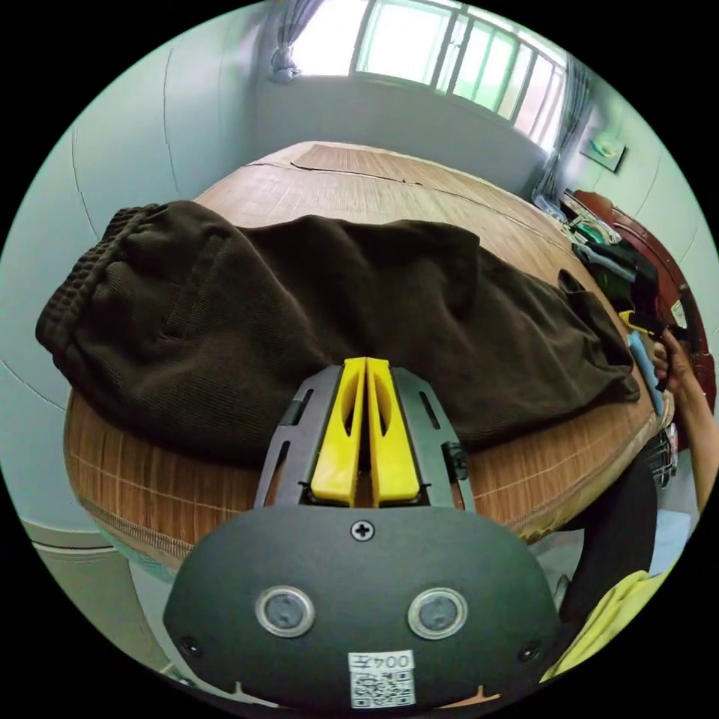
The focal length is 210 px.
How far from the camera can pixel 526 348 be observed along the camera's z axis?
23.9cm

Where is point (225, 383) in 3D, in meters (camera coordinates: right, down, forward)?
(-0.102, 0.011, 0.135)

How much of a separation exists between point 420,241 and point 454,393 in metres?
0.200

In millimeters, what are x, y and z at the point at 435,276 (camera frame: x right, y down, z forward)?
(92, -116, 248)

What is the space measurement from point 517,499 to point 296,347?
27.4 centimetres

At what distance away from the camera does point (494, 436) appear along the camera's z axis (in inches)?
6.93

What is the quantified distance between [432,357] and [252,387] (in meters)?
0.168

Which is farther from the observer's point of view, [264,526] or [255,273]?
[255,273]

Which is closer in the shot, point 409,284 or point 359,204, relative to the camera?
point 409,284

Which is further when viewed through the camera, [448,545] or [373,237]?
[373,237]

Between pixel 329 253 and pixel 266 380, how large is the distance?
157 millimetres

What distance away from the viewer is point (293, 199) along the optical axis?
14.40 inches

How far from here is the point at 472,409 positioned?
0.187 m

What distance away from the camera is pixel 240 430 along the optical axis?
13.0 cm

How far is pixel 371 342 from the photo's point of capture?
207 millimetres

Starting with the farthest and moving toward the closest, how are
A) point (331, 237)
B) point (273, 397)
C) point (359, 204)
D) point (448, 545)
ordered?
point (359, 204)
point (331, 237)
point (273, 397)
point (448, 545)

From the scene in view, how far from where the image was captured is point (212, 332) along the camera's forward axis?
0.155m

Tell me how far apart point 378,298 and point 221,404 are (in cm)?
18.1

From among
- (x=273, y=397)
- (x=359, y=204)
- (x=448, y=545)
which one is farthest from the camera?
(x=359, y=204)

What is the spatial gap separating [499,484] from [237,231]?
1.296 ft

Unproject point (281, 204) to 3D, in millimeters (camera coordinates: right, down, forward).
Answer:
(-174, -348, 351)

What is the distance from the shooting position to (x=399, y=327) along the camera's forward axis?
216 mm

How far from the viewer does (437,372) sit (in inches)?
7.94
